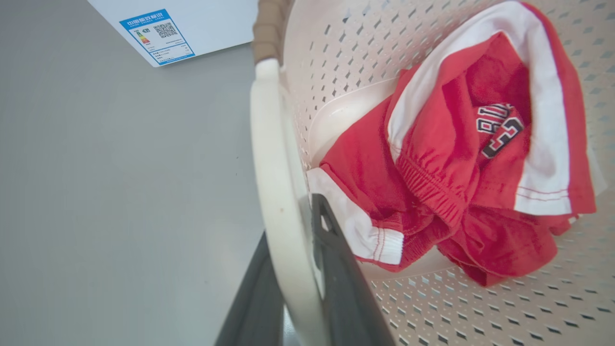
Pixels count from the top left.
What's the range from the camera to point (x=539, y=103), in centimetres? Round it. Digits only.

12

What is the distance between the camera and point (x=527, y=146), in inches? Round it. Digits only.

5

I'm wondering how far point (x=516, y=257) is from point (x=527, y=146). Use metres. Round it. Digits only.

0.07

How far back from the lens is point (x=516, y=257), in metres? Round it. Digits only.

0.14

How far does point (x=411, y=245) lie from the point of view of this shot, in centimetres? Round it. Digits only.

15

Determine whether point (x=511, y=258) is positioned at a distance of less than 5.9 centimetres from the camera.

no

